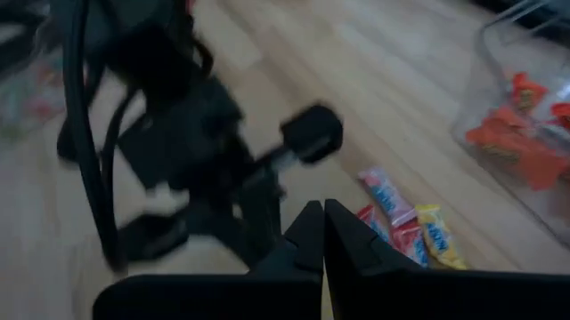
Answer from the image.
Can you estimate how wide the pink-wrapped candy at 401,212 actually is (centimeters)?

2.1cm

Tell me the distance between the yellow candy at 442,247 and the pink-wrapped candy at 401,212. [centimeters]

4.2cm

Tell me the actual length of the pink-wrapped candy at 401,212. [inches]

2.3in

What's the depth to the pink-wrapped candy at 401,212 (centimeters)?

25.2cm

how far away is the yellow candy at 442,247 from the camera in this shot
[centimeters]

22.4cm

